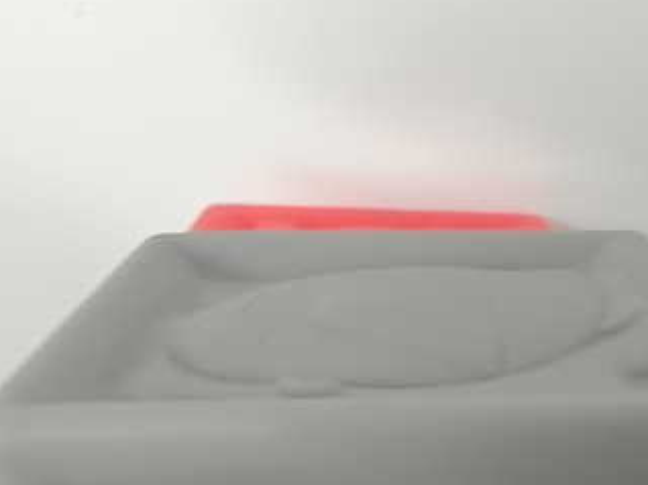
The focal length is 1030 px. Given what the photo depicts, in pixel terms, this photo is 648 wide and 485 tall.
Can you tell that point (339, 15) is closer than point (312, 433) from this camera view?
No

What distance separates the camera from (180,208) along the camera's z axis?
0.165 metres

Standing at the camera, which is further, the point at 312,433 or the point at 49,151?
the point at 49,151

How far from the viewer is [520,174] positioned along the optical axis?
0.160 m

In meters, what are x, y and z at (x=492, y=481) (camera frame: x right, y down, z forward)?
(0.011, 0.015, 0.065)

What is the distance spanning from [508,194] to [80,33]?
69 mm

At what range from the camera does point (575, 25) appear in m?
0.155

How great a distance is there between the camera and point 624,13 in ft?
0.506

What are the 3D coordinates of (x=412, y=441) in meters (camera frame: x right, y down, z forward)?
(0.006, 0.013, 0.064)

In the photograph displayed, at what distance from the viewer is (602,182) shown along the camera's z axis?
0.524ft

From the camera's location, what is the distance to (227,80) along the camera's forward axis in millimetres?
160

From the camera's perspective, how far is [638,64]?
15.6cm

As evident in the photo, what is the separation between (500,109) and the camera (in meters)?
0.158

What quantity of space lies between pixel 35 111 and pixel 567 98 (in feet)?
0.266

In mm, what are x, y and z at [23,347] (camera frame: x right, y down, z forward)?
(-49, 17, 172)

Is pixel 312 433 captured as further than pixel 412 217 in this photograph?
No

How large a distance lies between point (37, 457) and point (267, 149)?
0.332ft

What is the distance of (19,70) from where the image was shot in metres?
0.162

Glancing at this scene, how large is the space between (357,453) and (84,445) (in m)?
0.017

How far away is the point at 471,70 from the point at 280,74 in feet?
0.095
